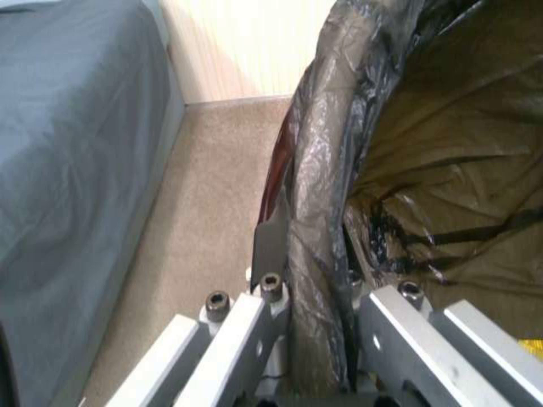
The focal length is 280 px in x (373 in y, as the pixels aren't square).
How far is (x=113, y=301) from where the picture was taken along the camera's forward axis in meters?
0.551

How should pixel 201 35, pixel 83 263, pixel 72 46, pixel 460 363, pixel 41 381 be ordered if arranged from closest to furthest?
pixel 460 363 < pixel 41 381 < pixel 83 263 < pixel 72 46 < pixel 201 35

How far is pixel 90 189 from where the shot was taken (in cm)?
45.1

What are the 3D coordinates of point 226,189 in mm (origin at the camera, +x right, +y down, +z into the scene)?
(-110, -33, 709)

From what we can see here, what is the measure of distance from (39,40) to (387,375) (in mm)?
726

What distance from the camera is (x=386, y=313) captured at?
3.25 inches

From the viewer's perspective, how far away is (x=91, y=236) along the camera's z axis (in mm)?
449

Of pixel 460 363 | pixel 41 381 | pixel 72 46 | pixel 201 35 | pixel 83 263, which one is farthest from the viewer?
pixel 201 35

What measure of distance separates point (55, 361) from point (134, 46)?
46.2 cm

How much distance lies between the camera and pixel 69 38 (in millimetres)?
528

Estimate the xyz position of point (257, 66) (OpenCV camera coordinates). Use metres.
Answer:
(-0.035, -0.307, 0.807)

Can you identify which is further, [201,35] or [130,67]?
[201,35]

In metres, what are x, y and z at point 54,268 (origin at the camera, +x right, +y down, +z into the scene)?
(-0.301, 0.065, 0.383)

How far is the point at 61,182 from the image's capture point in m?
0.403

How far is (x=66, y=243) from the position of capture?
15.90 inches

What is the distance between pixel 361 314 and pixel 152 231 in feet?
2.157

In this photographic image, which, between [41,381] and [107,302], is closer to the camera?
[41,381]

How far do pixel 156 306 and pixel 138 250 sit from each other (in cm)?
13.5

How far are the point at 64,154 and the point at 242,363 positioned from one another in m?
0.458

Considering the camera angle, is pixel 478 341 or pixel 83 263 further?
pixel 83 263

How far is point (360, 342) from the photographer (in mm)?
97

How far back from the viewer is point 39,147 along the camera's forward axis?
38.5 cm

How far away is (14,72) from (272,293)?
0.610 meters
